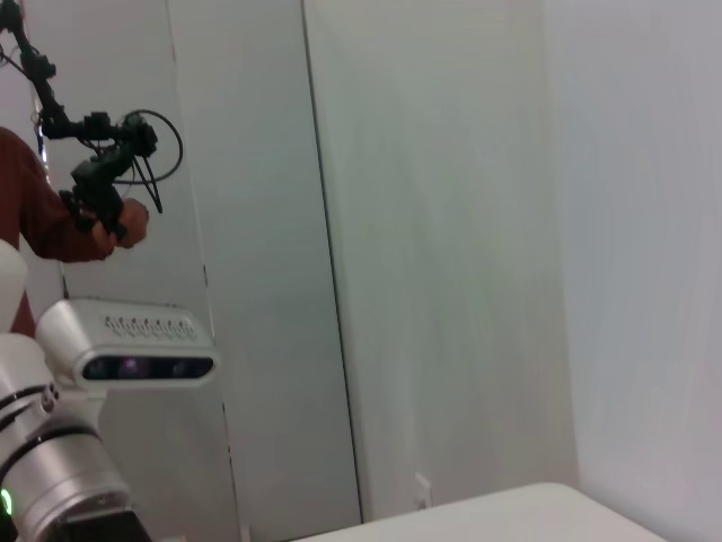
- the depth at the surface at [536, 372]? Roughly is fine.
- 4 ft.
- Quick one: depth of the surface at [201, 474]? Roughly is fine.
- 7 ft.
- Can you tell how far the surface at [323, 77] is from the camera? Roughly is fine.
- 7 ft.
- What's the depth to the surface at [333, 468]? Roughly is fine.
- 8 ft.
- Depth reading at the surface at [18, 97]? Roughly is fine.
- 6 ft.
